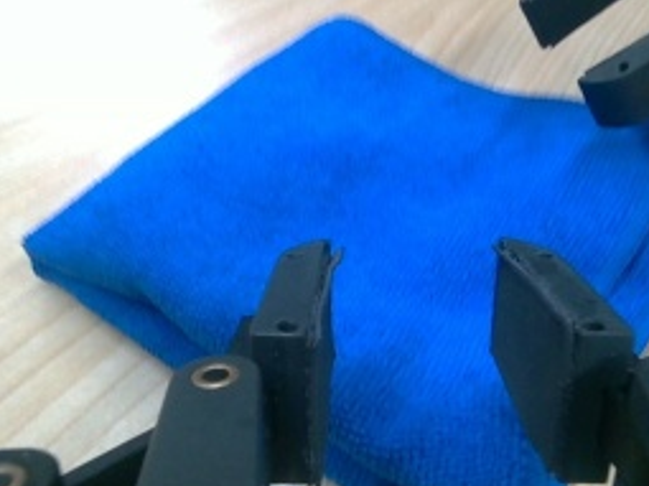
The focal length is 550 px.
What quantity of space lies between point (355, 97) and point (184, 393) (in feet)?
0.511

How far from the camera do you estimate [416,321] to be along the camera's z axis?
0.146 meters

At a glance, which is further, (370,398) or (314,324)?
(370,398)

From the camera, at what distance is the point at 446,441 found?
0.127 meters

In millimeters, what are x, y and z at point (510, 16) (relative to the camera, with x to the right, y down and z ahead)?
(99, -120, 288)

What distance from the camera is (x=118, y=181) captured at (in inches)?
6.51

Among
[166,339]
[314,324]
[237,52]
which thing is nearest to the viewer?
[314,324]

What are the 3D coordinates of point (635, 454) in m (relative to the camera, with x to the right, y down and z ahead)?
(0.037, 0.025, 0.063)

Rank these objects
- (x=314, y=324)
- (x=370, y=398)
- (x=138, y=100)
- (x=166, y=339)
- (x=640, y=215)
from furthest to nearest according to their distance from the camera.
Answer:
1. (x=138, y=100)
2. (x=640, y=215)
3. (x=166, y=339)
4. (x=370, y=398)
5. (x=314, y=324)

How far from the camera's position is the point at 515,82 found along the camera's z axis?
0.251 meters

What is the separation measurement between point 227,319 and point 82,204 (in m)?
0.066

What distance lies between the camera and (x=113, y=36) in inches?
10.33

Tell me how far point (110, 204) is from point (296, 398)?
0.108 metres

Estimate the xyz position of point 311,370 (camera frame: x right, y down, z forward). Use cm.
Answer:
(-0.2, 1.7, 7.2)

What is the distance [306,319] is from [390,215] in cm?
10.5

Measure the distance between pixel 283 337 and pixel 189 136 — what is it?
0.122 meters

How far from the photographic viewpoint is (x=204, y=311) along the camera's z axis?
130mm

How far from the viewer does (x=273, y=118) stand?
7.42 inches

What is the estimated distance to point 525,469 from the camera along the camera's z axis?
109 millimetres

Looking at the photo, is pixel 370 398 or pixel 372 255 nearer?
pixel 370 398

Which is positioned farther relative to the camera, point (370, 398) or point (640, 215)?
point (640, 215)

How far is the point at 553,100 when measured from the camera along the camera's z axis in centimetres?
21.1

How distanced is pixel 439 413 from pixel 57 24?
252 millimetres
